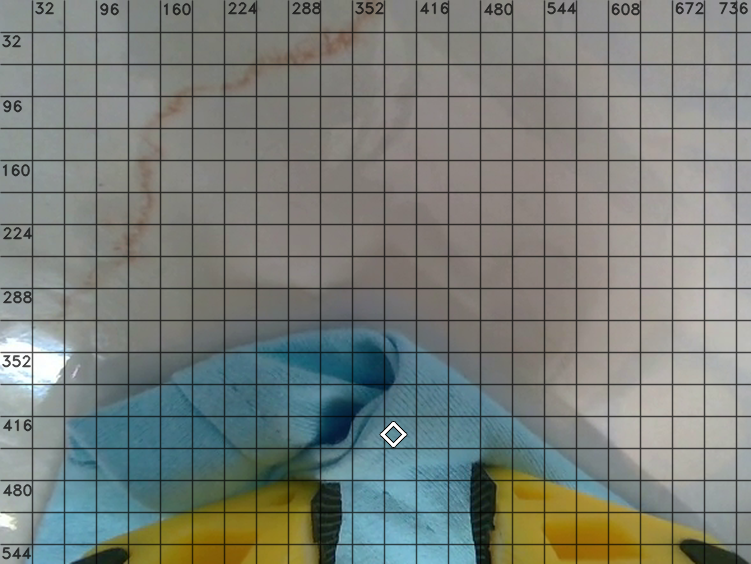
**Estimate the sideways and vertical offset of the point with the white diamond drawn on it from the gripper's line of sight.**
Left 0.2 centimeters, up 1.9 centimeters

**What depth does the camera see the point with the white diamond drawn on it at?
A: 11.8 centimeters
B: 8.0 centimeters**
B

